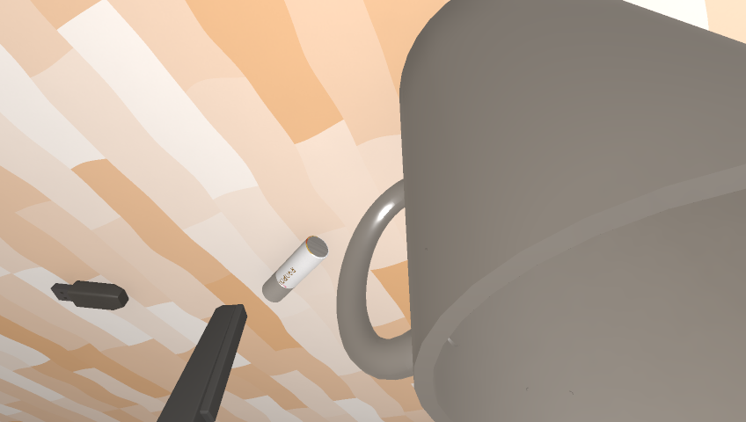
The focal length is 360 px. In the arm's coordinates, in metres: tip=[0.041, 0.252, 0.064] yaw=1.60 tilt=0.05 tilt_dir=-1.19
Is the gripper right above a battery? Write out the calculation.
Battery: pixel (296, 268)
Where the gripper would land: (375, 188)
Gap right in the picture: about -0.041 m
Gap up in the picture: about -0.044 m
Picture right, in the arm's axes = (cos(yaw), sin(yaw)) = (cos(1.60), sin(1.60)) = (-0.029, 1.000)
Picture up, in the arm's axes = (-sin(yaw), cos(yaw)) = (-1.000, -0.029)
Move = gap right * picture right + gap up * picture up = -0.041 * (-0.029, 1.000) + (-0.044) * (-1.000, -0.029) = (0.045, -0.040) m
Goal = tip + move = (0.041, 0.252) + (0.045, -0.040) = (0.086, 0.212) m
Length of the move = sqrt(0.045^2 + (-0.040)^2) = 0.060 m
Lined up (within 0.02 m)? 0.060 >= 0.02, so no
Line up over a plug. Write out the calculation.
Plug: pixel (91, 294)
Where the gripper would land: (375, 188)
Gap right in the picture: about -0.172 m
Gap up in the picture: about -0.078 m
Picture right, in the arm's axes = (cos(yaw), sin(yaw)) = (cos(1.60), sin(1.60)) = (-0.029, 1.000)
Picture up, in the arm's axes = (-sin(yaw), cos(yaw)) = (-1.000, -0.029)
Move = gap right * picture right + gap up * picture up = -0.172 * (-0.029, 1.000) + (-0.078) * (-1.000, -0.029) = (0.083, -0.170) m
Goal = tip + move = (0.041, 0.252) + (0.083, -0.170) = (0.124, 0.082) m
Length of the move = sqrt(0.083^2 + (-0.170)^2) = 0.189 m
Lined up to begin with (within 0.02 m)? 0.189 >= 0.02, so no
